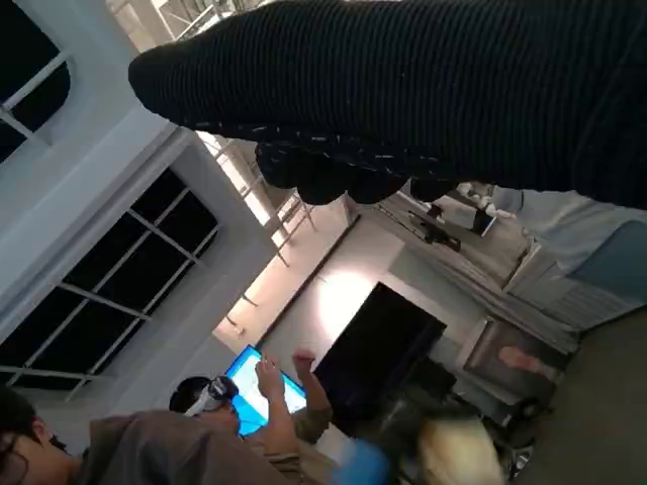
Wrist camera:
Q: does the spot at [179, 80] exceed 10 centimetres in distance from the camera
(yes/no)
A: no
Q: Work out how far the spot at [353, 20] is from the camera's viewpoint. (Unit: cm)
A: 6.6 centimetres
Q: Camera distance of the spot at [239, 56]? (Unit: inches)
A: 2.9 inches
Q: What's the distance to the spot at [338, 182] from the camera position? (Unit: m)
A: 0.121 metres
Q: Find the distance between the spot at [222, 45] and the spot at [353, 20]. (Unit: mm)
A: 25 millimetres
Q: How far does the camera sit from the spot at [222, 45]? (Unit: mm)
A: 75 millimetres
